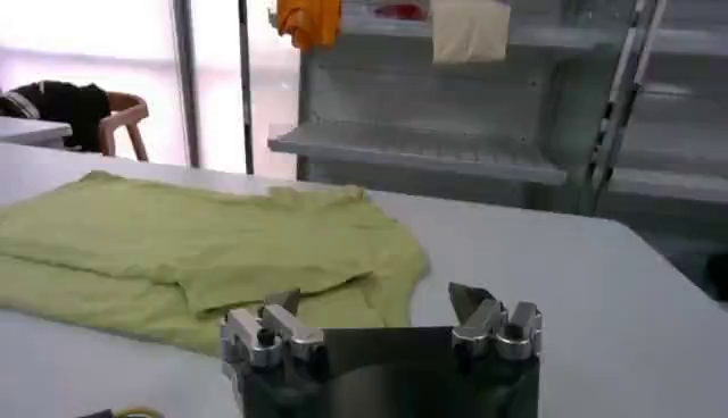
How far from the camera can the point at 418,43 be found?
4.403 feet

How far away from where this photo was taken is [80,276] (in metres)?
0.340

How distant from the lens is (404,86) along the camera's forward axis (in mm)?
1408

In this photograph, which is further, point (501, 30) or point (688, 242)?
point (688, 242)

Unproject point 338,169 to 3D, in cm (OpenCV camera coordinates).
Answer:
(-12.2, -18.9, 153.5)

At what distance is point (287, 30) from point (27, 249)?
89.2 centimetres

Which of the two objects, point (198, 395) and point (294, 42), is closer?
point (198, 395)

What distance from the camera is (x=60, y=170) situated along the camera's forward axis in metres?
0.610

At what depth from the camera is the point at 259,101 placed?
175.3cm

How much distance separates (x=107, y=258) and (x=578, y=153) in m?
1.091

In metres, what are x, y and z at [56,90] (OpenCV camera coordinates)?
(-1.384, -0.559, 1.654)

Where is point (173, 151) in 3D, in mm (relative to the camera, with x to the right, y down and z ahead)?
(-1044, -347, 2006)

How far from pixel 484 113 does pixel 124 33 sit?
1756mm

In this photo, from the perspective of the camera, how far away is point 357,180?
1.534 m

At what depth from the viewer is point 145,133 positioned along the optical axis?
2.006 metres

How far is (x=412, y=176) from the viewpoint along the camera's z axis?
1485 millimetres

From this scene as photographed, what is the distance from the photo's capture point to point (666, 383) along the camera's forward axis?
0.272 m

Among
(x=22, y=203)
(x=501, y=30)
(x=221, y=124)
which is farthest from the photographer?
(x=221, y=124)

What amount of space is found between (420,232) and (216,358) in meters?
0.291

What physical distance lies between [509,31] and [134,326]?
3.418 ft

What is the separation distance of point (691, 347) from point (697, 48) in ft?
3.049

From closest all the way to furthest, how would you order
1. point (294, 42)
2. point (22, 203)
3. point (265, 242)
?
point (265, 242) < point (22, 203) < point (294, 42)

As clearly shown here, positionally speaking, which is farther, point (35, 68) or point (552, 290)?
point (35, 68)
